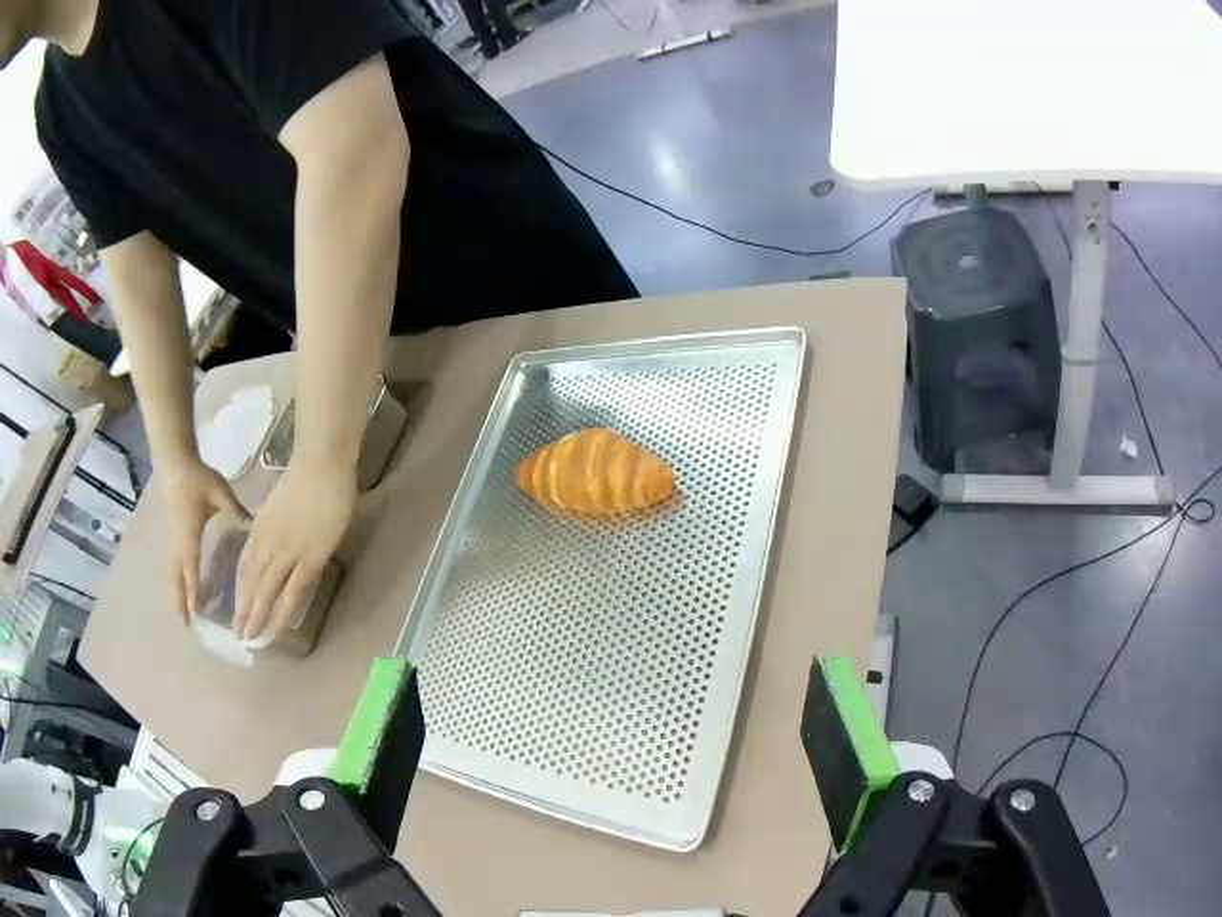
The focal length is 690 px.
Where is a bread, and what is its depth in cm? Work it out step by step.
Location: (594, 472)
Endpoints: (597, 426), (597, 518)
Span in pixels = 518 - 426 = 92 px
Physical span: about 7.2 cm
Depth = focal length * physical span / span in pixels = 690 * 7.2 / 92 = 54.0 cm
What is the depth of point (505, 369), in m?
0.714
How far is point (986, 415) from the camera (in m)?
1.262
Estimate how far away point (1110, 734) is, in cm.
94.4
